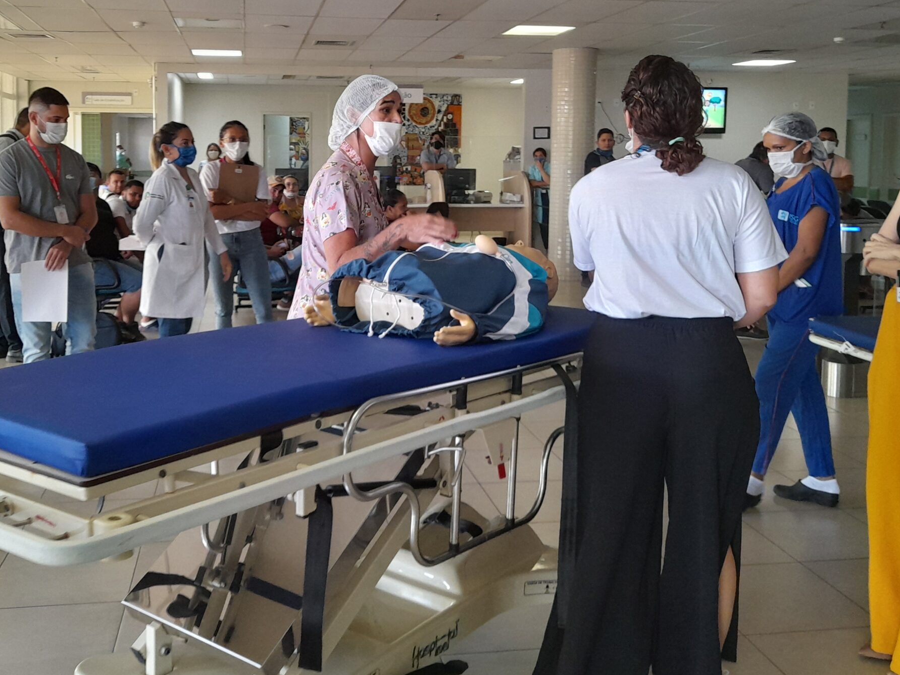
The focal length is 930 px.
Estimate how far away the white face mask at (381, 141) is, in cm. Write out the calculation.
Edges: (365, 138), (400, 138)
Actual span ≈ 10.9 cm
Span in pixels = 400 − 365 = 35 px
Depth = focal length × actual span ÷ span in pixels = 930 × 10.9 ÷ 35 = 289.6 cm
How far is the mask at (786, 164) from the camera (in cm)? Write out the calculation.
Edges: (768, 165), (805, 165)
Actual span ≈ 14.1 cm
Span in pixels = 805 − 768 = 37 px
Depth = focal length × actual span ÷ span in pixels = 930 × 14.1 ÷ 37 = 354.4 cm
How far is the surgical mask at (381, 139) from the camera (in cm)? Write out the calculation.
Edges: (365, 138), (400, 138)
Actual span ≈ 10.9 cm
Span in pixels = 400 − 365 = 35 px
Depth = focal length × actual span ÷ span in pixels = 930 × 10.9 ÷ 35 = 289.6 cm
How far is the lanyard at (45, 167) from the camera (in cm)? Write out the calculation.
Edges: (27, 135), (62, 203)
Actual span ≈ 35.2 cm
Span in pixels = √((62 − 27)² + (203 − 135)²) = 76 px
Depth = focal length × actual span ÷ span in pixels = 930 × 35.2 ÷ 76 = 430.7 cm
